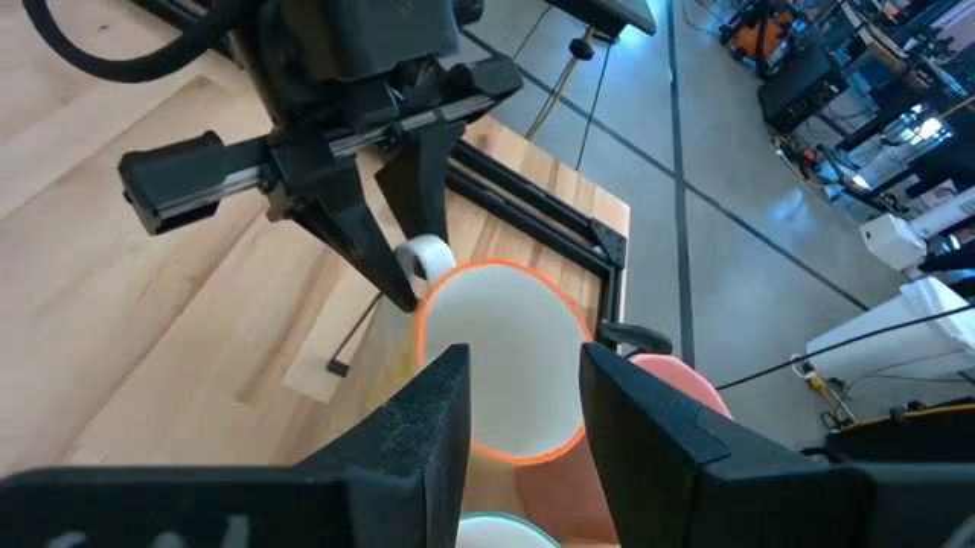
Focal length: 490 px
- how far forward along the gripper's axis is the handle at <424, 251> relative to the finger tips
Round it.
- 12 cm
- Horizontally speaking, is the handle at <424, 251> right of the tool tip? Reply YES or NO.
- NO
